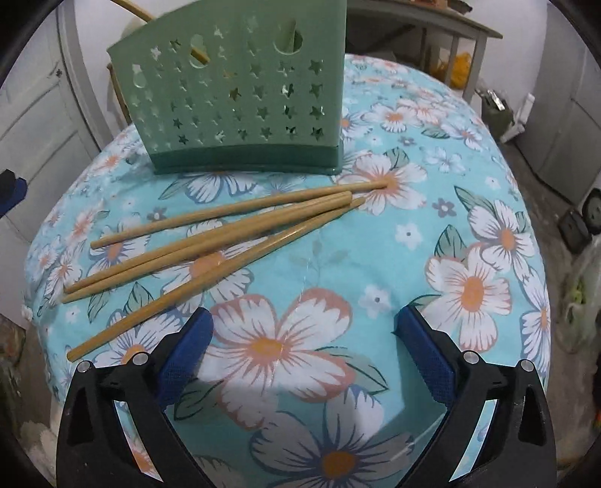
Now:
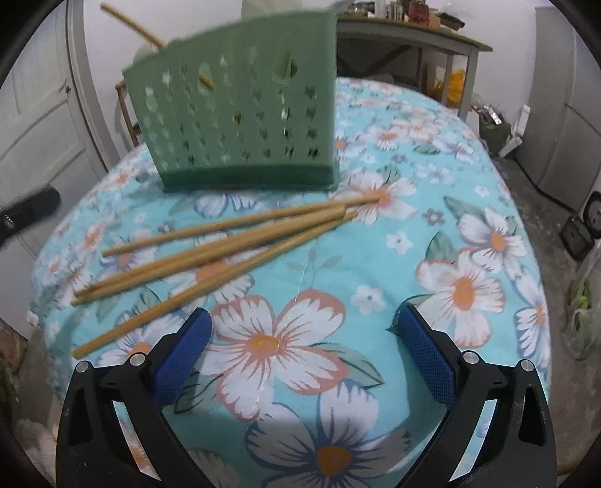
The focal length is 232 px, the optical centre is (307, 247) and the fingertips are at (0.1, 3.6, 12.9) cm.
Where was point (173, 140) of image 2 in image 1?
[163, 119]
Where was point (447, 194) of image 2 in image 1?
[458, 184]
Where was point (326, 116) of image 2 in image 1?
[333, 93]
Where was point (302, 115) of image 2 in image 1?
[306, 92]
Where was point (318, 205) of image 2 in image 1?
[321, 190]
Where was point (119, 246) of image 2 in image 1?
[108, 237]
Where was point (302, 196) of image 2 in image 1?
[304, 179]
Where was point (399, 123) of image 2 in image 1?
[405, 103]
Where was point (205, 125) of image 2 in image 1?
[198, 102]
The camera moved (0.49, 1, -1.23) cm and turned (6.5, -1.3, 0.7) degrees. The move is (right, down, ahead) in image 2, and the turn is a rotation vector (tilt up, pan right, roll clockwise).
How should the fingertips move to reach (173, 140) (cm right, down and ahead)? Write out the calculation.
Same point in image 1: (163, 119)
Lens distortion: too large to triangulate
Depth by eye ≈ 16.5 cm
Right of the camera ≈ -11.9 cm
Down from the camera ≈ -9.5 cm
From the fingertips = (right, down, depth) - fingertips = (-11.9, -9.5, 16.5) - (0.1, 3.6, 12.9) = (-12.0, -13.1, 3.6) cm
Between the fingers? no
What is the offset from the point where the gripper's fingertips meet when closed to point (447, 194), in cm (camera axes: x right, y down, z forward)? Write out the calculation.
Same point in image 1: (458, 184)
Lens distortion: too large to triangulate
Depth by eye ≈ 16.8 cm
Right of the camera ≈ 12.0 cm
Down from the camera ≈ -4.5 cm
From the fingertips = (right, down, depth) - fingertips = (12.0, -4.5, 16.8) - (0.1, 3.6, 12.9) = (11.9, -8.1, 3.9) cm
Between the fingers? no
